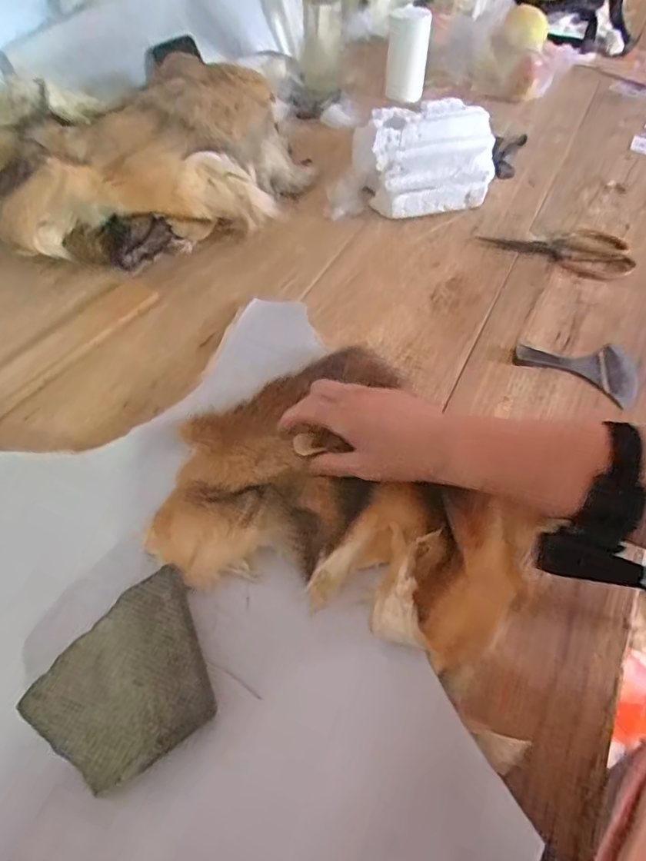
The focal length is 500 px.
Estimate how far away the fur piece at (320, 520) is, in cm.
44.3
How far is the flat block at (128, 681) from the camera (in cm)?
36.2
